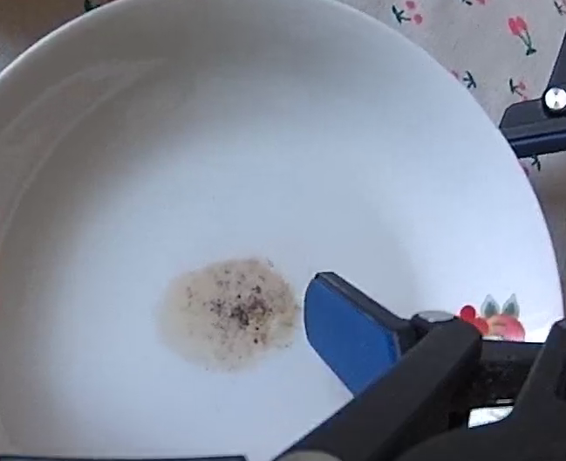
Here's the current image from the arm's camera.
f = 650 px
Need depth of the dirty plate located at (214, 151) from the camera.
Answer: The dirty plate located at (214, 151) lies at roughly 165 millimetres from the camera.
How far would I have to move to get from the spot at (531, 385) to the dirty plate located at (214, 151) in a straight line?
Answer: A string stretched from the spot at (531, 385) to the dirty plate located at (214, 151) would measure 105 millimetres.
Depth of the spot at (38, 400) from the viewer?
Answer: The camera is separated from the spot at (38, 400) by 138 millimetres.
